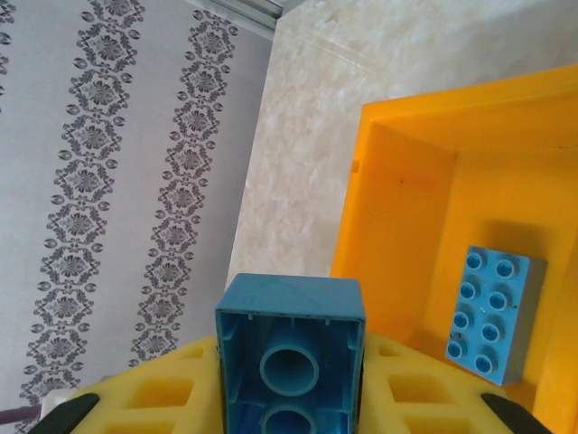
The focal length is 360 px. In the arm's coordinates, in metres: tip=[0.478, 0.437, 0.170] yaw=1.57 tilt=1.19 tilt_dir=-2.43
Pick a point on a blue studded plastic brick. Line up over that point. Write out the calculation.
Blue studded plastic brick: pixel (291, 348)
Spot straight below the gripper: (291, 355)
Gap right in the picture ≈ 0.016 m
Gap up in the picture ≈ 0.002 m
Picture right, in the arm's axes = (cos(yaw), sin(yaw)) = (cos(1.57), sin(1.57)) = (0.001, 1.000)
Picture up, in the arm's axes = (-sin(yaw), cos(yaw)) = (-1.000, 0.001)
Move = gap right × picture right + gap up × picture up = 0.016 × (0.001, 1.000) + 0.002 × (-1.000, 0.001) = (-0.002, 0.016) m
Goal = tip + move = (0.478, 0.437) + (-0.002, 0.016) = (0.476, 0.453) m
Length of the move = √((-0.002)² + 0.016²) = 0.016 m
Already lined up (within 0.02 m)? 0.016 < 0.02, so yes
